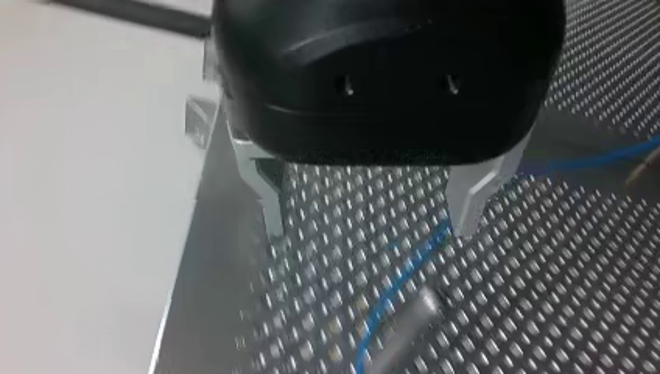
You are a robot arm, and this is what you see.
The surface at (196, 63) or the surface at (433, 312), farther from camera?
the surface at (196, 63)
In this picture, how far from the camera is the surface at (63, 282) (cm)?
~30.7 centimeters
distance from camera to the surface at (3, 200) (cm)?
~34.0 centimeters
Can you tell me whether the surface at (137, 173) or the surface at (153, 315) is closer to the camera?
the surface at (153, 315)
